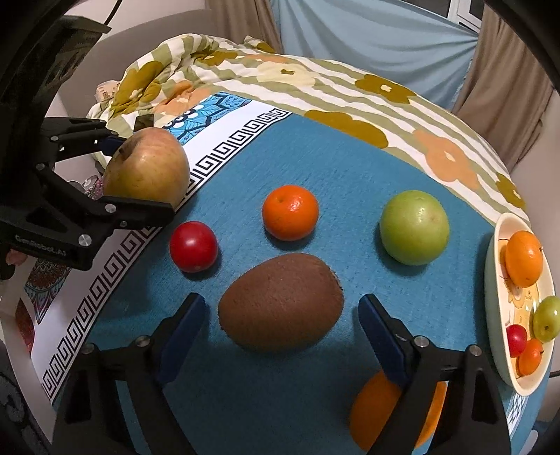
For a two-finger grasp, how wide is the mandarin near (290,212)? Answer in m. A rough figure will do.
Around 0.04 m across.

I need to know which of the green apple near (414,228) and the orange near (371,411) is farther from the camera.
The green apple lies farther out.

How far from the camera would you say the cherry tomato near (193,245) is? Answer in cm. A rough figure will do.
Around 12 cm.

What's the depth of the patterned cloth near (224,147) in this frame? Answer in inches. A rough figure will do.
The camera is 8 in from the patterned cloth near (224,147).

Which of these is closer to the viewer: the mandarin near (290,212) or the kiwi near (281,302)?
It looks like the kiwi is nearer.

